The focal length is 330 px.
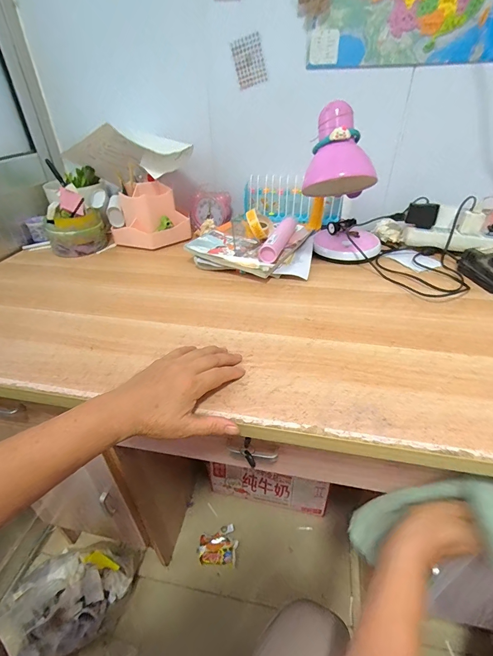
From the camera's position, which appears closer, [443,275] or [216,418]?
[216,418]

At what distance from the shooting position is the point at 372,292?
1.902 feet

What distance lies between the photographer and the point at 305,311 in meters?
0.53

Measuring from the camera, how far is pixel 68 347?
0.47 meters

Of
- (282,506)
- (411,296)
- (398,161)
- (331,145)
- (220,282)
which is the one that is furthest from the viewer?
(282,506)

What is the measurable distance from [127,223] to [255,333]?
457 mm

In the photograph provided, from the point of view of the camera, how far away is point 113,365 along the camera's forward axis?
0.43 m

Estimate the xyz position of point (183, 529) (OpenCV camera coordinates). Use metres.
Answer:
(-0.179, 0.571, 0.930)

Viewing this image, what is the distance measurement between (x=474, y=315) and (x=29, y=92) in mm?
1046

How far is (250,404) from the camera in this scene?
0.38 m

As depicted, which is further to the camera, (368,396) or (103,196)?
(103,196)

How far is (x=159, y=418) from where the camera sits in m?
0.34

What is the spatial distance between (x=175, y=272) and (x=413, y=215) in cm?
50.9

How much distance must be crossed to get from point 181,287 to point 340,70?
0.52 metres

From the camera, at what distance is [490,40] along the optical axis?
0.57 m

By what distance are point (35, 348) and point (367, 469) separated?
48.4 centimetres

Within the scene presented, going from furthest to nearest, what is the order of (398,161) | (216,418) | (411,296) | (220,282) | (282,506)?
1. (282,506)
2. (398,161)
3. (220,282)
4. (411,296)
5. (216,418)

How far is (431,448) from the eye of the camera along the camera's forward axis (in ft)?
1.06

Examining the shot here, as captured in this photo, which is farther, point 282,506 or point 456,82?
point 282,506

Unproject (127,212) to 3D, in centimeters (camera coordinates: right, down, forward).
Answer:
(-26.8, -26.0, 73.8)

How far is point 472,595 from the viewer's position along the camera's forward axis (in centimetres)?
56.4

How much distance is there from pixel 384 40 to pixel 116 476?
3.187 feet

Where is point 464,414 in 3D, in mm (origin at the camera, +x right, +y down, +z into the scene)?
(235, 93, 356)
